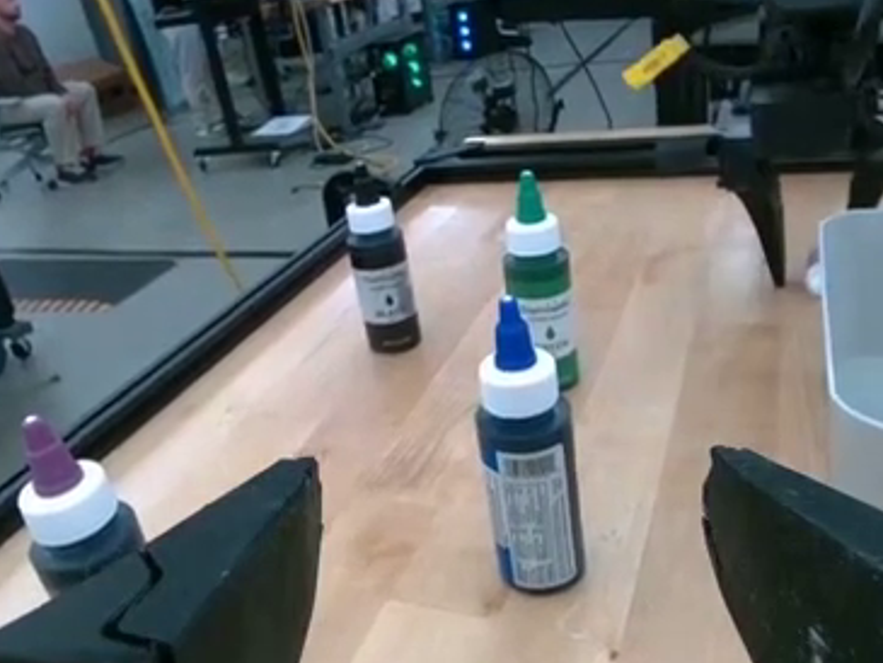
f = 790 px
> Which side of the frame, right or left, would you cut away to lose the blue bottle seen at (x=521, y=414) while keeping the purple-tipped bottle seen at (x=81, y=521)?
right
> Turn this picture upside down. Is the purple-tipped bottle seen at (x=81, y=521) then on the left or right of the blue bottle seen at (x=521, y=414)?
right
